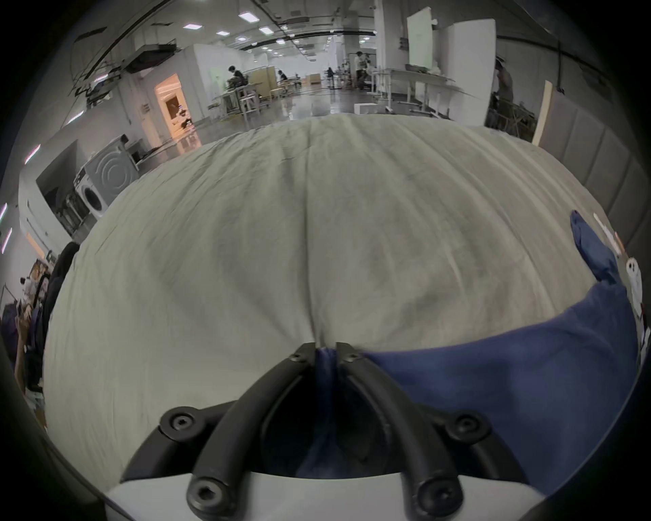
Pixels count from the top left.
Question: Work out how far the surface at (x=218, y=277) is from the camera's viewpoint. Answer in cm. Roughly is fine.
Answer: 13

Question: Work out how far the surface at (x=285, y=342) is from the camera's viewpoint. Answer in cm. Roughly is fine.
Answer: 10

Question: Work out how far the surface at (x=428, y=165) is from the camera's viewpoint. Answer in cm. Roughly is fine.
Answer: 21

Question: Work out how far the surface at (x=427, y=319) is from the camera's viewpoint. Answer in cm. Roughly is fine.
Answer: 10

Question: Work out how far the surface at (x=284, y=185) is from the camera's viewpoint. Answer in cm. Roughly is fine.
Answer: 20

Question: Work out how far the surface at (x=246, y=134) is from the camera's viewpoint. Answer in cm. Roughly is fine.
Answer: 40

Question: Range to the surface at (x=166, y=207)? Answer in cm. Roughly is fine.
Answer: 22

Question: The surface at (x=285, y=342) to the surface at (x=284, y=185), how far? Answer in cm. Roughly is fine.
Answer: 17

